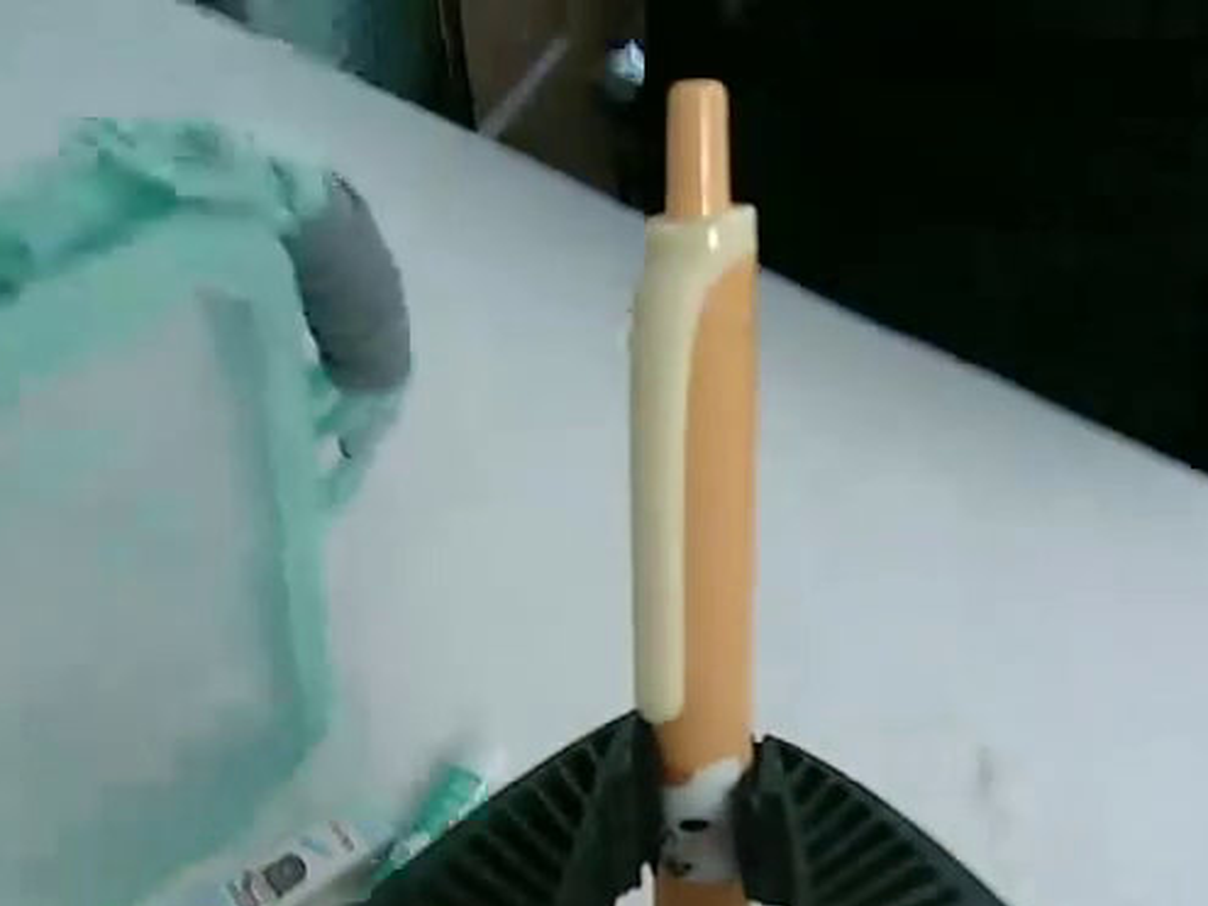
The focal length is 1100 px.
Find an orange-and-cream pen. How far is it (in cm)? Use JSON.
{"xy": [691, 340], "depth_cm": 12.3}
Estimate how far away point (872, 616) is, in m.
0.38
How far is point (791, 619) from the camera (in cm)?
37.4
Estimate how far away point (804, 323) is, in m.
0.45
